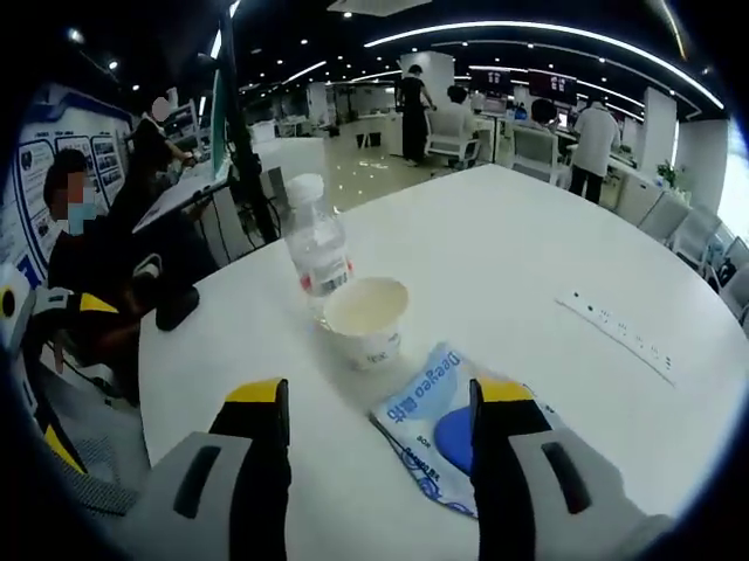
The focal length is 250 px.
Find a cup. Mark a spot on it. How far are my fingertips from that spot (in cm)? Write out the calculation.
Where the fingertips would meet: pixel (398, 376), depth ~ 12.8 cm
Cup: pixel (363, 312), depth ~ 20.6 cm
Forward = object depth - fingertip depth = 20.6 - 12.8 = 7.8 cm
Right of the fingertips ~ -2.4 cm
Down from the fingertips ~ -2.4 cm
Total distance = sqrt(forward**2 + right**2 + down**2) = sqrt(7.8**2 + (-2.4)**2 + (-2.4)**2) = 8.5 cm
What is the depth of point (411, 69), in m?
2.428
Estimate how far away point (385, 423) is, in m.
0.190
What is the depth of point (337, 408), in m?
0.216
